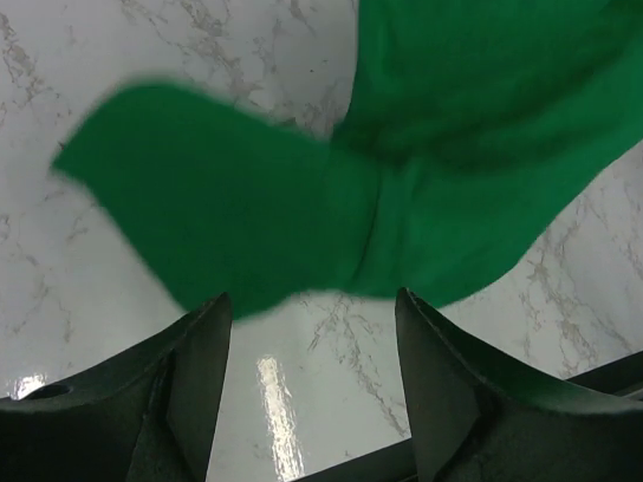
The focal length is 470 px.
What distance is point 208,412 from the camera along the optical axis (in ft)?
0.387

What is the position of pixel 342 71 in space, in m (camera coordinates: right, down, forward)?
(0.021, -0.174, 0.477)

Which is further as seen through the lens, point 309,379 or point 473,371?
point 309,379

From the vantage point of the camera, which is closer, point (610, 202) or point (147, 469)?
point (147, 469)

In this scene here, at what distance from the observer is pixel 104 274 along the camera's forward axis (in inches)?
13.21

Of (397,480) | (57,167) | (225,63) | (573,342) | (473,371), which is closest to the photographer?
(473,371)

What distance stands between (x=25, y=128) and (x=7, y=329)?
149 mm

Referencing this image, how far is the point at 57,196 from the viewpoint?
0.337 metres

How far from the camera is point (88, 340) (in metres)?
0.320

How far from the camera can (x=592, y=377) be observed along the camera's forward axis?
50.4 cm

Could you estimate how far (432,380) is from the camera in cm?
10.3

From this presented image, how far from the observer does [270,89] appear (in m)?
0.437

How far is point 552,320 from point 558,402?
1.608 ft

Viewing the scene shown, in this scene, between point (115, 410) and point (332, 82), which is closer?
point (115, 410)

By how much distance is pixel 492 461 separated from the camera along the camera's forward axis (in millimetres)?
69

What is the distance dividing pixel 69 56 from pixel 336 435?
0.375m

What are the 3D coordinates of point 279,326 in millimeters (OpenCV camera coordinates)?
(-34, 70, 378)

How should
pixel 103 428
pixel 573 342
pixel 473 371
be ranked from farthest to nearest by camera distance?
pixel 573 342
pixel 473 371
pixel 103 428

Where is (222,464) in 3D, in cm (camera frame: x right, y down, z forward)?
(-7.2, 16.3, 33.3)

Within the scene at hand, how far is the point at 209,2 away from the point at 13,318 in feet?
1.061

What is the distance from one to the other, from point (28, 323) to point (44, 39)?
8.86 inches

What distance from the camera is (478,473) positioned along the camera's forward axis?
74 mm

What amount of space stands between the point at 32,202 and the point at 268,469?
0.861 feet
